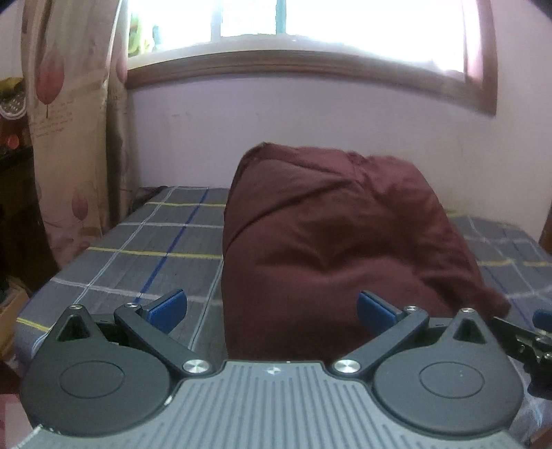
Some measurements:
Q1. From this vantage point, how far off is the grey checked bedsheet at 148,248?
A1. The grey checked bedsheet at 148,248 sits about 46.2 centimeters away.

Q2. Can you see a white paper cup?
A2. Nope.

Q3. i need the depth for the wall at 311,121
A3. The wall at 311,121 sits about 64.6 centimeters away.

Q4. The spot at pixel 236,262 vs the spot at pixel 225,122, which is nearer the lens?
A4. The spot at pixel 236,262 is nearer.

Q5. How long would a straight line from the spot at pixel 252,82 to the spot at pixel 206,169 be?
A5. approx 29.0 centimeters

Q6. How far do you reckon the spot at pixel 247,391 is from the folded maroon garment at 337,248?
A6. Roughly 17.3 centimeters.

